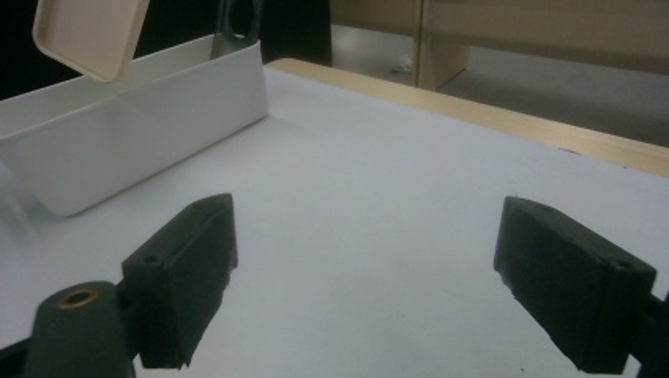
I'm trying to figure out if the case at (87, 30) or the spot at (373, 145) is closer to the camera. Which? The case at (87, 30).
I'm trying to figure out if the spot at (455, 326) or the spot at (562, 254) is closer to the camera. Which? The spot at (562, 254).
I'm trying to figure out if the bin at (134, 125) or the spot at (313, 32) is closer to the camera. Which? The bin at (134, 125).
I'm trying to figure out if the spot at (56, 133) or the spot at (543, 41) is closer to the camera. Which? The spot at (56, 133).
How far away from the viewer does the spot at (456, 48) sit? 202.1 centimeters.
